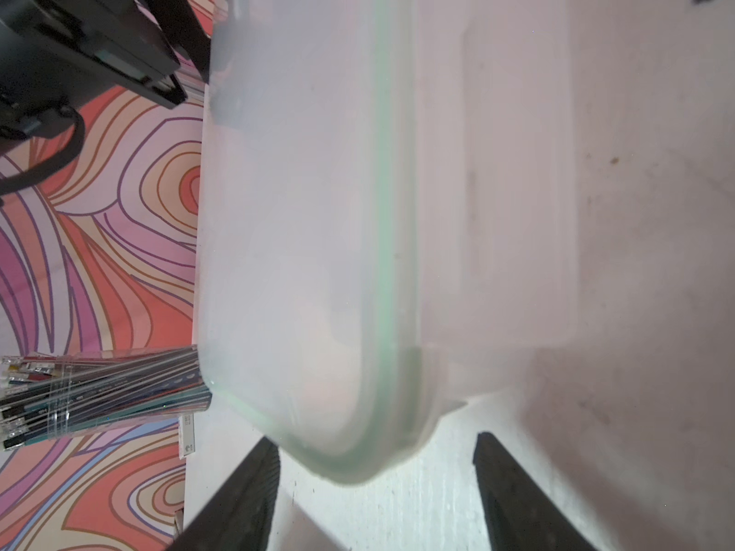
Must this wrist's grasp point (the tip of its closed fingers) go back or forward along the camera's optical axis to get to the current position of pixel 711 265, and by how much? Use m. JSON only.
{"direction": "back", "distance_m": 0.023}

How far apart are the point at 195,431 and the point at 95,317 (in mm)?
229

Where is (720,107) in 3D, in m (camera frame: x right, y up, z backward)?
(0.085, 0.038, -0.072)

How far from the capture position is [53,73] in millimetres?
140

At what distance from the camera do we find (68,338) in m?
0.469

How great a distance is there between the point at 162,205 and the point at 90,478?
413 mm

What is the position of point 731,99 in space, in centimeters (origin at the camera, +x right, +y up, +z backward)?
(8.6, 3.9, -7.1)

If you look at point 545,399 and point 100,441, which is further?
point 100,441

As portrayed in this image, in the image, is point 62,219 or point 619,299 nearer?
point 619,299

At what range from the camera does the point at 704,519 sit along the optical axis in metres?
0.071

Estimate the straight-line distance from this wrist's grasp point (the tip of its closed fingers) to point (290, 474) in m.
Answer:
0.172

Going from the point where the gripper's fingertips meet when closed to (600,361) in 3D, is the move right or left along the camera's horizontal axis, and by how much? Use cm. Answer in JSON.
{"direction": "right", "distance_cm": 6.5}

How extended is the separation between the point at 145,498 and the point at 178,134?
58.4cm

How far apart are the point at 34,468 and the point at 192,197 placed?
0.435m

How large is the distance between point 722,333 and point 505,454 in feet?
0.189

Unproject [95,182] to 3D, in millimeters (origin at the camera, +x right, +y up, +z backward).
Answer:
(-430, 137, -499)

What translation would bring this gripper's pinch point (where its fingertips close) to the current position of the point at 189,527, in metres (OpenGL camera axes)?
(-0.037, 0.005, 0.034)

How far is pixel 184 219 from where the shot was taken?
0.573m

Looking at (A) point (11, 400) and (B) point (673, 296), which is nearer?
(B) point (673, 296)

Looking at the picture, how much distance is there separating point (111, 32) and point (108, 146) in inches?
20.15

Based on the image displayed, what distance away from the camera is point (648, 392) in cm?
8.0

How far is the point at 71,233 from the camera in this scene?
0.478 metres

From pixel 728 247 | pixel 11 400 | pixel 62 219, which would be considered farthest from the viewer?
pixel 62 219

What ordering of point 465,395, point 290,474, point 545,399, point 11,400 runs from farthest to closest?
point 11,400 > point 290,474 > point 465,395 > point 545,399

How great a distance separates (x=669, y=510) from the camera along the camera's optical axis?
0.248 feet

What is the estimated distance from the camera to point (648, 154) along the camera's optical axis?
8.2 centimetres

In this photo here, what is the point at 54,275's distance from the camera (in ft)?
1.520
